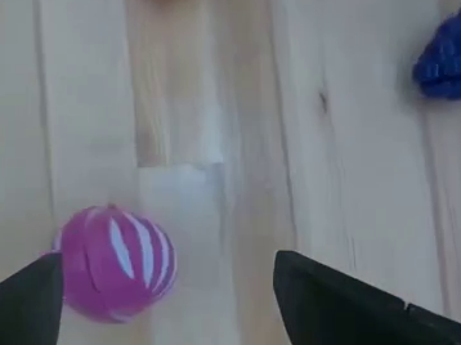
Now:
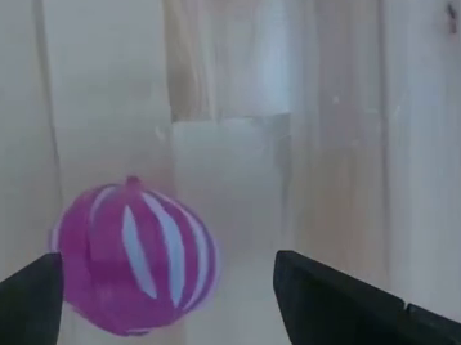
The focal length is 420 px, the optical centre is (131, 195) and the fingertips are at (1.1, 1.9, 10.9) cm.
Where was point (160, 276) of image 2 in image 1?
[138, 271]
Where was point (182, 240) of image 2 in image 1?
[151, 243]
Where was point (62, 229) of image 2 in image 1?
[63, 235]
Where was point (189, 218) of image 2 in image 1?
[156, 226]
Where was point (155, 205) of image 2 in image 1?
[132, 218]
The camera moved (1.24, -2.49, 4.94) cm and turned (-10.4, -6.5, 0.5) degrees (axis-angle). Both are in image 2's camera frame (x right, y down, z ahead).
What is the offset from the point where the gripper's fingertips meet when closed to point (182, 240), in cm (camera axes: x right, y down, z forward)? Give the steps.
In image 1: (151, 243)
Lens distortion: small
Corrected for the turn = (151, 243) rotated by (10.4, 6.5, -0.5) degrees = (199, 166)
Parallax in y = 166 - 240 = -74 px
Pixels from centre = 166 - 195 = -29 px
Depth = (focal length * move down - pixels from centre * move ahead) / parallax = (420 * (-2.49) - (-29) * 4.94) / (-74) = (-1045.8 - (-143.26)) / (-74) = -902.54 / (-74) = 12.2 cm
Right of the camera = (x - centre x) * depth / focal length = (182 - 131) * 12.2 / 420 = 1.5 cm
Down from the camera = (y - centre y) * depth / focal length = (240 - 195) * 12.2 / 420 = 1.3 cm
From the fingertips = (right, down, depth) - fingertips = (1.5, 1.3, 12.2) - (1.1, 1.9, 10.9) = (0.4, -0.6, 1.3) cm
Between the fingers? maybe
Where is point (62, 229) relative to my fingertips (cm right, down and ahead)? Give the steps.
In image 1: (63, 235)
Lens distortion: small
Corrected for the turn = (63, 235) rotated by (10.4, 6.5, -0.5) degrees = (111, 159)
Parallax in y = 159 - 229 = -70 px
Pixels from centre = 159 - 195 = -36 px
Depth = (focal length * move down - pixels from centre * move ahead) / parallax = (420 * (-2.49) - (-36) * 4.94) / (-70) = (-1045.8 - (-177.84)) / (-70) = -867.96 / (-70) = 12.4 cm
Right of the camera = (x - centre x) * depth / focal length = (62 - 131) * 12.4 / 420 = -2.0 cm
Down from the camera = (y - centre y) * depth / focal length = (229 - 195) * 12.4 / 420 = 1.0 cm
From the fingertips = (right, down, depth) - fingertips = (-2.0, 1.0, 12.4) - (1.1, 1.9, 10.9) = (-3.1, -0.9, 1.5) cm
Between the fingers? no
